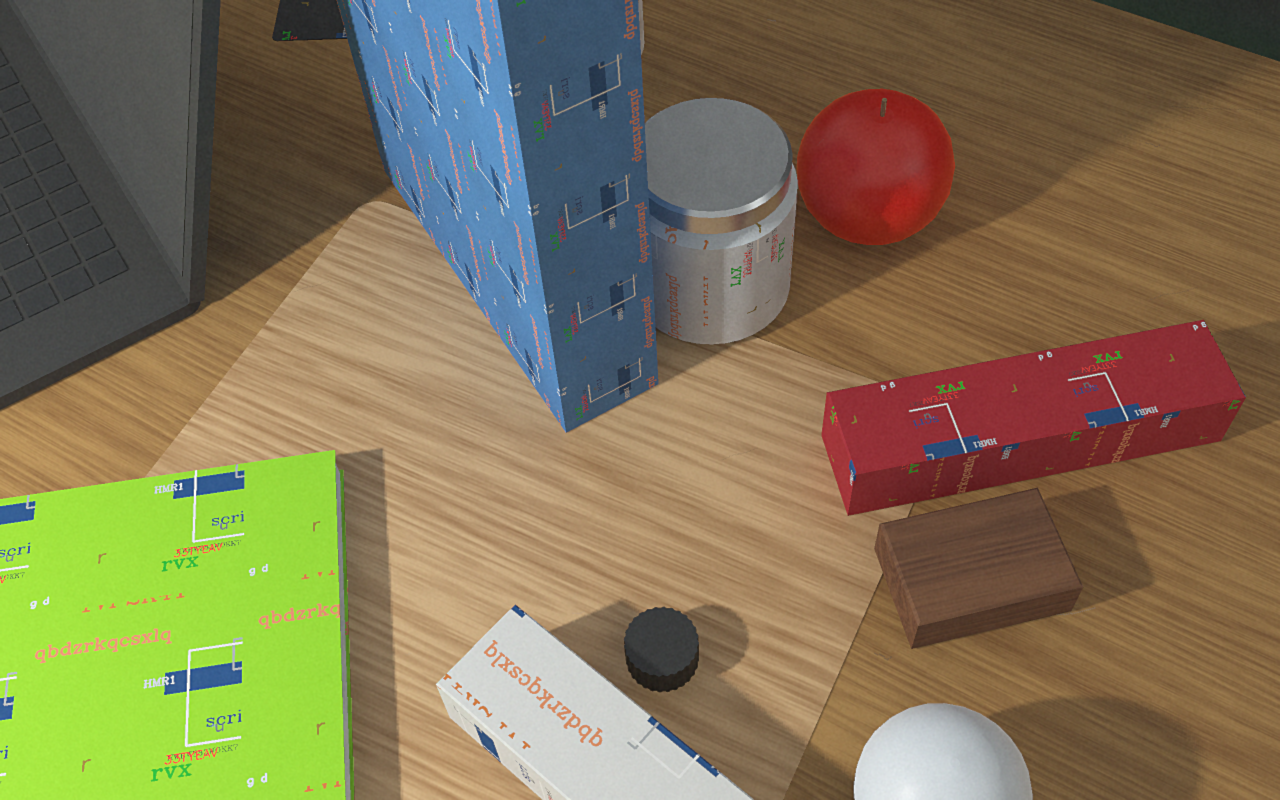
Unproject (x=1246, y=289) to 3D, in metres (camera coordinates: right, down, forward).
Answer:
(0.306, -0.056, 0.701)

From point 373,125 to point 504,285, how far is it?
157 mm

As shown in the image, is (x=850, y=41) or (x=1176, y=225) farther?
(x=850, y=41)

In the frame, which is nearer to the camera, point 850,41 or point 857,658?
point 857,658

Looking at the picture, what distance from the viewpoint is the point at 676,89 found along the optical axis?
0.797 meters

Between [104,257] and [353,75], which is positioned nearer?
[104,257]

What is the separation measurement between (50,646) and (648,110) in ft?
1.379

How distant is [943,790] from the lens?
501 millimetres

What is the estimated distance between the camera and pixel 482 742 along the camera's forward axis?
1.891 ft

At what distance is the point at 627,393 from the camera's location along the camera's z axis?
2.206ft

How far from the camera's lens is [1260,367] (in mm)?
675

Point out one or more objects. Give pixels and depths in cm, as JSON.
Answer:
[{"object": "block", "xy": [976, 567], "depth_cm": 59.2}, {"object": "box", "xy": [1028, 416], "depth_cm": 61.8}]

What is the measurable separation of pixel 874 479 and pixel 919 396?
45 millimetres

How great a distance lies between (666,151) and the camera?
25.00 inches

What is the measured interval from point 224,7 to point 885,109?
427 millimetres

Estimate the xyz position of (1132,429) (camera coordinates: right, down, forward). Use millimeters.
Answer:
(221, 13, 623)

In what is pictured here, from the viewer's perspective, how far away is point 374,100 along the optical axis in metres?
0.703

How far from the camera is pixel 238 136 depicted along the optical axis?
791 millimetres
